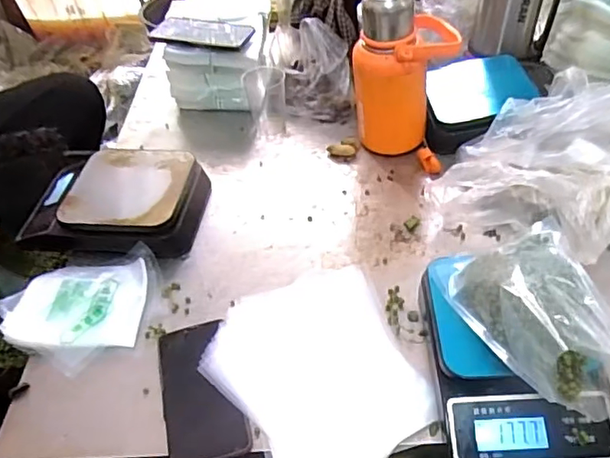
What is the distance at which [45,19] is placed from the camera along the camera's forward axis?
1.838 metres

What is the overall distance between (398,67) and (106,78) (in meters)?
1.085

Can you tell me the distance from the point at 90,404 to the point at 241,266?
22.4 cm

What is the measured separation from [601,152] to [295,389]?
18.85 inches

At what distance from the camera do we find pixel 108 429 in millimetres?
543

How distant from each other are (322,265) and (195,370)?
196 mm

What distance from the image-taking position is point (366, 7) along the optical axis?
0.685m

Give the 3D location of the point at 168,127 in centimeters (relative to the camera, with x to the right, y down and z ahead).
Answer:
(-22.2, -16.6, 91.3)

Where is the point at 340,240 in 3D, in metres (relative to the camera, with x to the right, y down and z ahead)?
(0.045, 0.014, 0.693)

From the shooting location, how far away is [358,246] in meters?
0.682

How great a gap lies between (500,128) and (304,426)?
446 millimetres

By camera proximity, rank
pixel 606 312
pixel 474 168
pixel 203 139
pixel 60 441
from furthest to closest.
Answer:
pixel 203 139, pixel 474 168, pixel 60 441, pixel 606 312

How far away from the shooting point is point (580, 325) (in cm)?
43.4

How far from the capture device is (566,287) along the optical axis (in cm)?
47.7

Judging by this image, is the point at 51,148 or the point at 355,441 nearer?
the point at 355,441

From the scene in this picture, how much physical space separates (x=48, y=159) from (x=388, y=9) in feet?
2.259

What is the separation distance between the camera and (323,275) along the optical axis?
651mm

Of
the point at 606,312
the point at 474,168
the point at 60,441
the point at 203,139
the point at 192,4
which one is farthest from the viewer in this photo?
the point at 192,4

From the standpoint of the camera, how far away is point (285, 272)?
0.663 meters

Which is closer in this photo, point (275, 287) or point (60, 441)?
point (60, 441)

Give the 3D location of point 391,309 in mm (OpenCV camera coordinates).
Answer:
(96, 89, 605)

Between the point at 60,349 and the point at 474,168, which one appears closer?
the point at 60,349

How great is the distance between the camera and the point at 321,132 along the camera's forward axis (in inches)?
34.26
